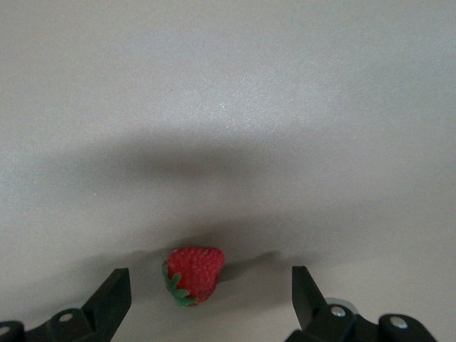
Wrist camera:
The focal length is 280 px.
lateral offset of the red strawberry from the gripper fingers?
left by 10 millimetres
